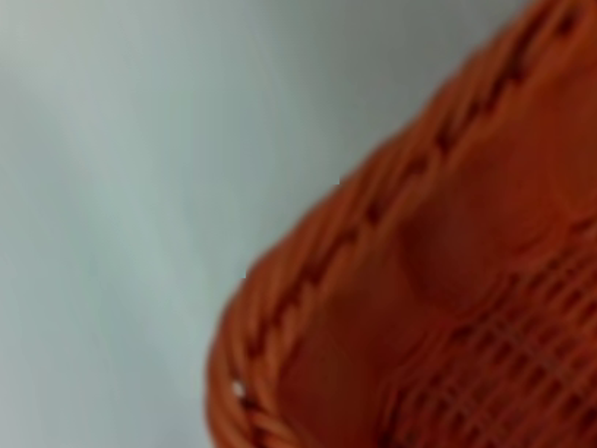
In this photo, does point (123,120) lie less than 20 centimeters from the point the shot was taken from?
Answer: no
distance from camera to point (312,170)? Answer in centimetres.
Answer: 26.3 centimeters
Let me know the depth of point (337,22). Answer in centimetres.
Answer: 27.5 centimeters
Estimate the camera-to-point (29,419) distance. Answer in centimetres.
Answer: 25.0 centimeters
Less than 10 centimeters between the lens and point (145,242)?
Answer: no
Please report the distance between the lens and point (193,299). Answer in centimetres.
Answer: 25.6 centimeters
